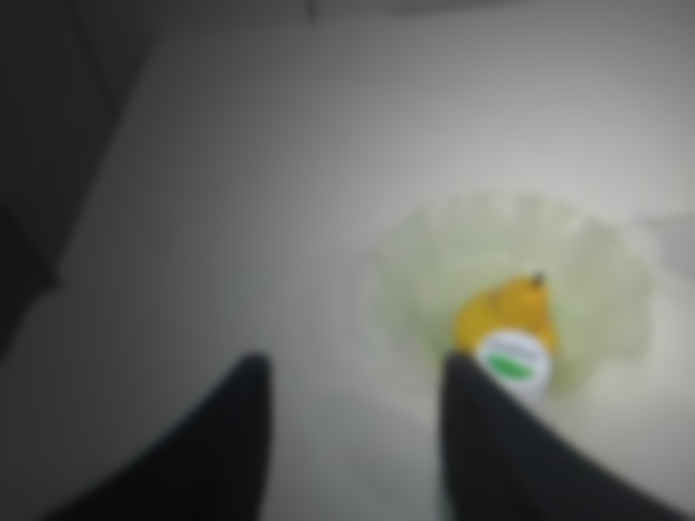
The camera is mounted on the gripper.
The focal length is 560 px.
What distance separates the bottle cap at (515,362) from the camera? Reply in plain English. The distance from the camera to the bottle cap at (515,362) comes out to 249 mm.
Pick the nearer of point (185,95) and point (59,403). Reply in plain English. For point (185,95) versus point (59,403), closer to the camera is point (59,403).
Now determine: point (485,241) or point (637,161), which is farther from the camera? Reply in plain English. Of point (485,241) and point (637,161), the more distant from the viewpoint is point (637,161).
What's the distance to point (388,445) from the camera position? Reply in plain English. The range from the camera to point (388,445) is 416 mm.
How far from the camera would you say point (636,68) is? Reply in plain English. Point (636,68) appears at a camera distance of 779 mm.
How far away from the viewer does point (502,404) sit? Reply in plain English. The estimated depth of point (502,404) from the camera is 95 mm.
